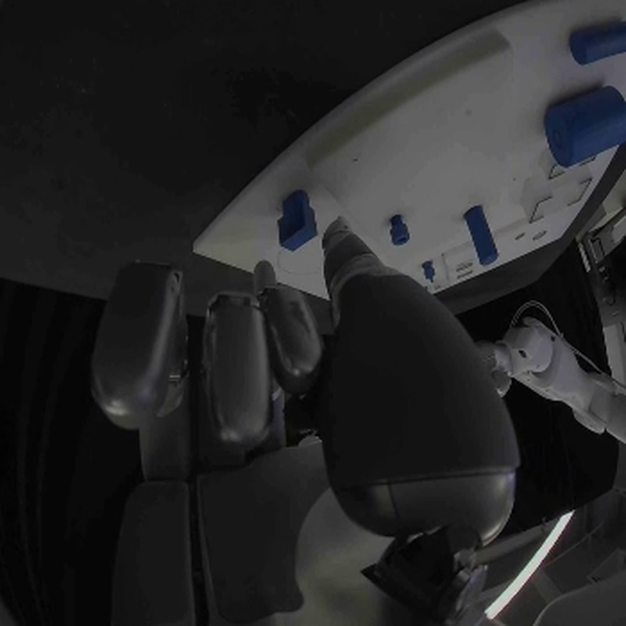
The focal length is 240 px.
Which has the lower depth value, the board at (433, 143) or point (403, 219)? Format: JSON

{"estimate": "board at (433, 143)"}

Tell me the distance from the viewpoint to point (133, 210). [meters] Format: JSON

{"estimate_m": 0.127}

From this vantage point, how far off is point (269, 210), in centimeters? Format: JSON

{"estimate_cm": 15.0}

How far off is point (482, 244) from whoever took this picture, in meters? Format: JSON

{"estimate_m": 0.153}

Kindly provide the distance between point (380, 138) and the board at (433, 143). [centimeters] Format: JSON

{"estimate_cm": 3.2}

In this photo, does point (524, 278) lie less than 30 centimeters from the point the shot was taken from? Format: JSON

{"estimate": false}

